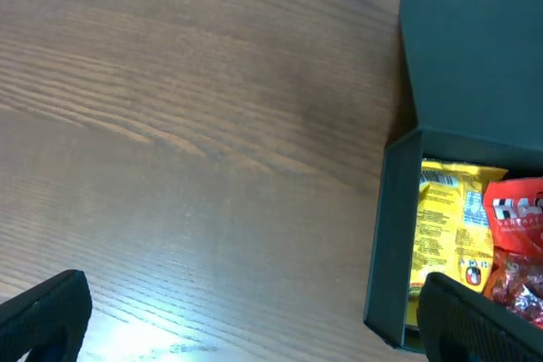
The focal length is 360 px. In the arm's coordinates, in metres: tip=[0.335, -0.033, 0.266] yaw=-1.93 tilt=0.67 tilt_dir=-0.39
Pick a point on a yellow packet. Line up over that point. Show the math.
Yellow packet: at (453, 250)
Where the gripper would land: (242, 254)
Offset right in the image ≈ 0.195 m
Offset up in the image ≈ 0.007 m
Image right, in the arm's axes = (cos(yaw), sin(yaw)) = (cos(-1.93), sin(-1.93)) = (-0.352, -0.936)
Image up, in the arm's axes = (-sin(yaw), cos(yaw)) = (0.936, -0.352)
Move = offset right × image right + offset up × image up = 0.195 × (-0.352, -0.936) + 0.007 × (0.936, -0.352) = (-0.062, -0.185) m
Goal = tip + move = (0.335, -0.033) + (-0.062, -0.185) = (0.273, -0.218) m
Distance to move = √((-0.062)² + (-0.185)²) = 0.195 m
Lined up to begin with (within 0.02 m)? 0.195 ≥ 0.02, so no
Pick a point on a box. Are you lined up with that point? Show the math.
Box: at (508, 94)
Where the gripper would land: (242, 254)
Offset right in the image ≈ 0.252 m
Offset up in the image ≈ 0.153 m
Image right, in the arm's axes = (cos(yaw), sin(yaw)) = (cos(-1.93), sin(-1.93)) = (-0.352, -0.936)
Image up, in the arm's axes = (-sin(yaw), cos(yaw)) = (0.936, -0.352)
Move = offset right × image right + offset up × image up = 0.252 × (-0.352, -0.936) + 0.153 × (0.936, -0.352) = (0.055, -0.290) m
Goal = tip + move = (0.335, -0.033) + (0.055, -0.290) = (0.390, -0.323) m
Distance to move = √(0.055² + (-0.290)²) = 0.295 m
Lined up (within 0.02 m)? 0.295 ≥ 0.02, so no
